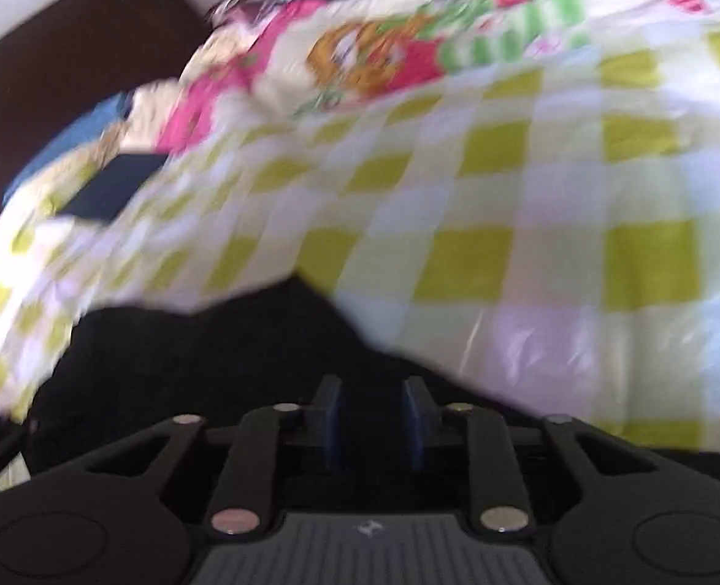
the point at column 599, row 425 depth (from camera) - 17 centimetres
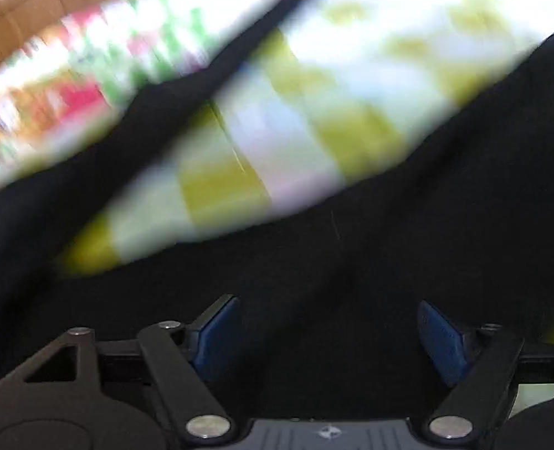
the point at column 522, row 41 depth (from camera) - 34 centimetres
